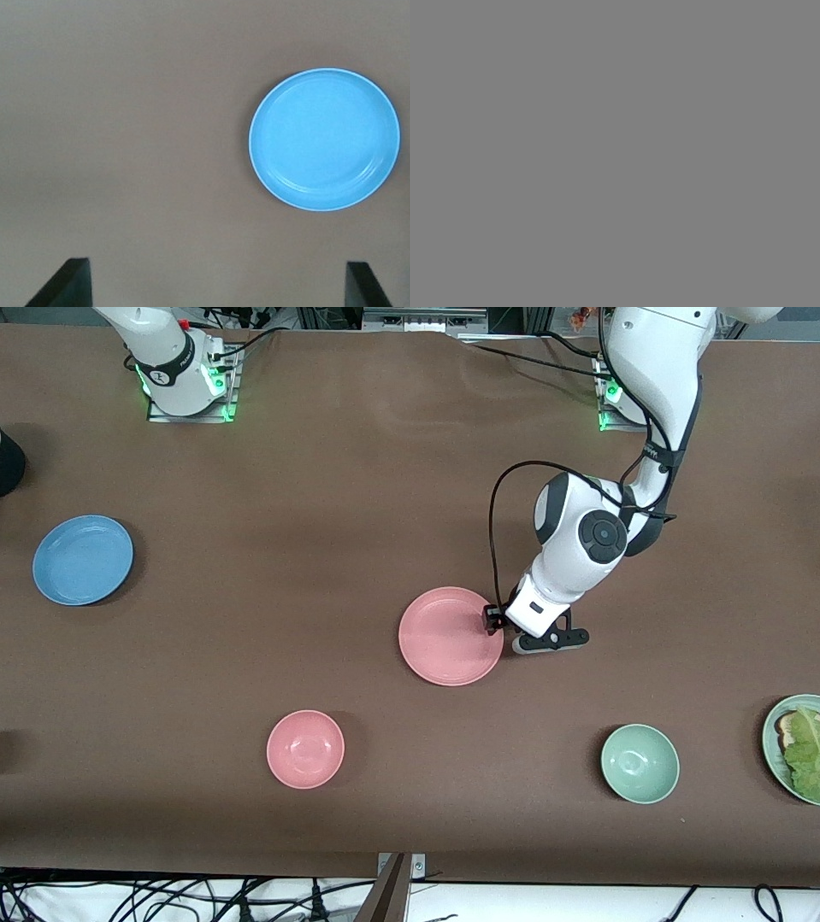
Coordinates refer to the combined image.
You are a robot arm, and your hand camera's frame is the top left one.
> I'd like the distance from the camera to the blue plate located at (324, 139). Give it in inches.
Around 22.5 in.
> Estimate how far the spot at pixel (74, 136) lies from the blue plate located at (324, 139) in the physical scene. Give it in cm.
Around 34.4 cm.
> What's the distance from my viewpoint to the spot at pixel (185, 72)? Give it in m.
Around 0.570 m.
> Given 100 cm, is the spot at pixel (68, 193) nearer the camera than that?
Yep.
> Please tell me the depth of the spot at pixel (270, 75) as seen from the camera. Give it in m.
Around 0.558 m.
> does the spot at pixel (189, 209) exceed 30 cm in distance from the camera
Yep.
